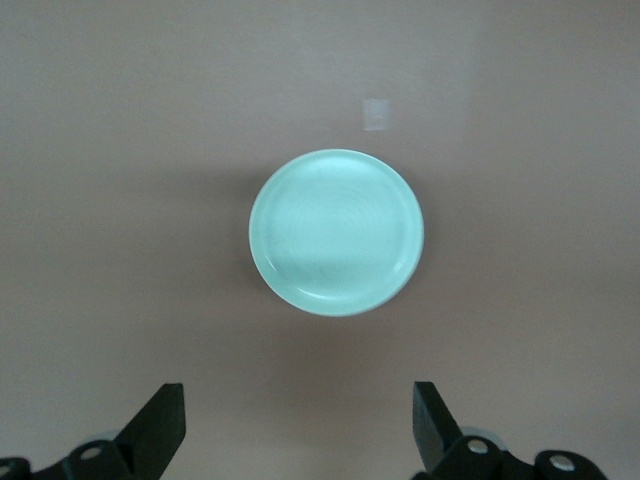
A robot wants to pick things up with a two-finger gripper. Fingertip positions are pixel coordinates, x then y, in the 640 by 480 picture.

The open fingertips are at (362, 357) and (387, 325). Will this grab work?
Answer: No

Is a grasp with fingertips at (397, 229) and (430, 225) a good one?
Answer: Yes

